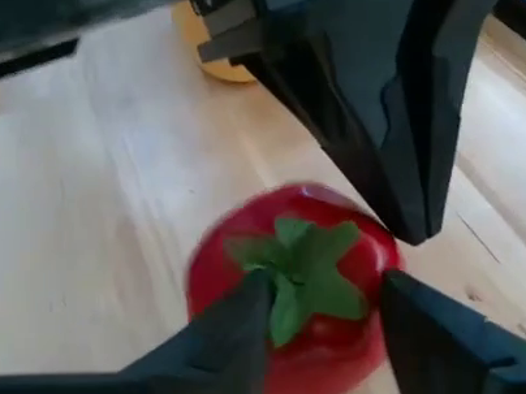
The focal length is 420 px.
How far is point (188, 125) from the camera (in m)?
0.231
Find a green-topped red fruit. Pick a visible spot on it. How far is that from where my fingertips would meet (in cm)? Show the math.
Where the fingertips would meet: at (334, 286), depth ≈ 10.9 cm
Green-topped red fruit: at (298, 233), depth ≈ 10.7 cm
Forward = object depth - fingertip depth = 10.7 - 10.9 = -0.2 cm
Right of the fingertips ≈ -0.9 cm
Down from the fingertips ≈ -1.4 cm
Straight-line distance = √(forward² + right² + down²) = √((-0.2)² + (-0.9)² + (-1.4)²) = 1.7 cm
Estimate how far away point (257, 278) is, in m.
0.095
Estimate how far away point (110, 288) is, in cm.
18.0
